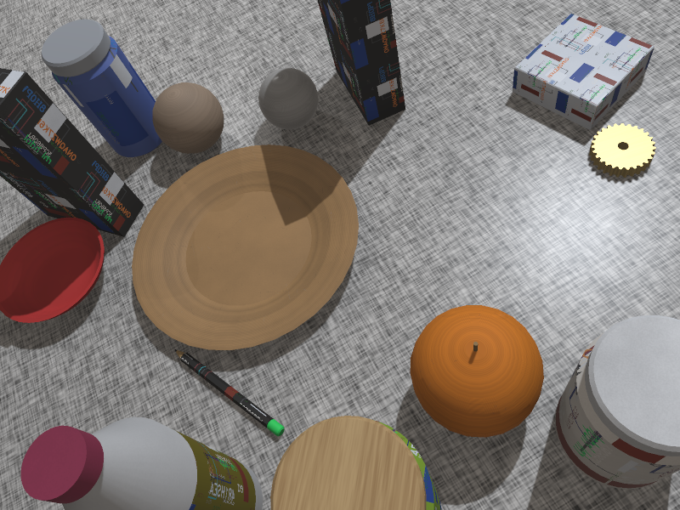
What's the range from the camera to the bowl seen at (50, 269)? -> 0.523 m.
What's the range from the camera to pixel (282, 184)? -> 0.512 m.
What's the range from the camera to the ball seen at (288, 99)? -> 0.507 m.
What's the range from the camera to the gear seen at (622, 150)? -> 0.455 m.
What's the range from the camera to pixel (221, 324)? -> 0.450 m.
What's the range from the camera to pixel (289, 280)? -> 0.465 m.
